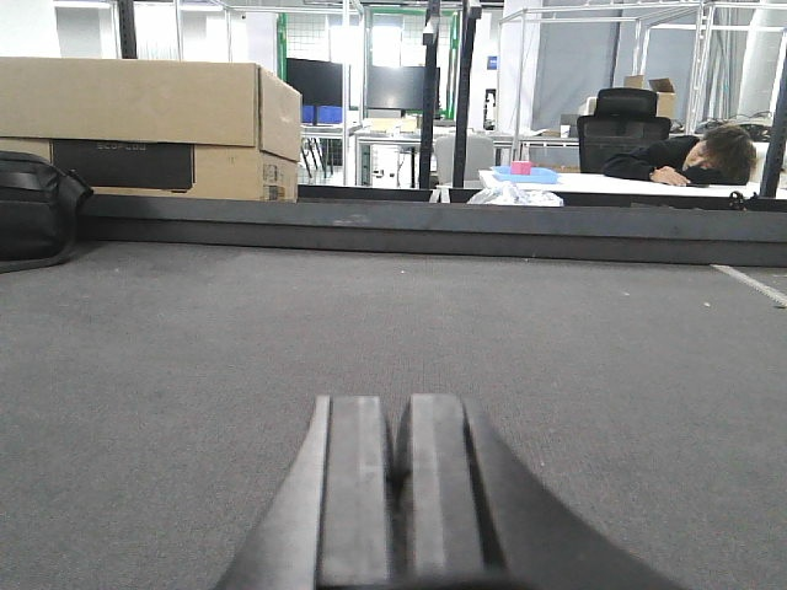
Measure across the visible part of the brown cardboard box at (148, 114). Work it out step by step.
Physical size ~ 20.6 cm
Opposite edges: (146, 193), (151, 60)
Size in pixels = sqrt((151 - 146)**2 + (193 - 60)**2) = 133 px
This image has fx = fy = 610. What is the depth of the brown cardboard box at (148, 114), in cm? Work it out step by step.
Distance from the camera = focal length * physical size / size in pixels = 610 * 20.6 / 133 = 94.5 cm
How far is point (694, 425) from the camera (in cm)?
46.4
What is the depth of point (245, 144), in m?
0.96
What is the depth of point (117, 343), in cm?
59.3
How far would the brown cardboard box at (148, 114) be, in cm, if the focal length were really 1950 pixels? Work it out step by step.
Distance from the camera = focal length * physical size / size in pixels = 1950 * 20.6 / 133 = 302.0 cm
